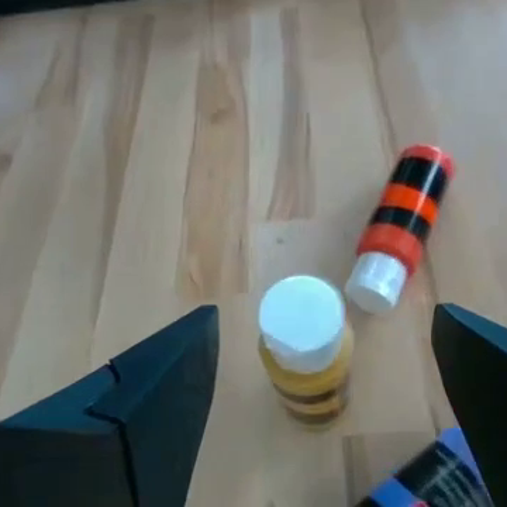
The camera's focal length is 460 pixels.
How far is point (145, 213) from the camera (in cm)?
29.9
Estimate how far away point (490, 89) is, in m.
0.330
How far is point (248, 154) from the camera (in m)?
0.318
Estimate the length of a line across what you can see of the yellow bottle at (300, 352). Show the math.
Actual size ~ 3.2 cm
Edges: (259, 352), (351, 352)
Apparent size = 351 - 259 = 92 px
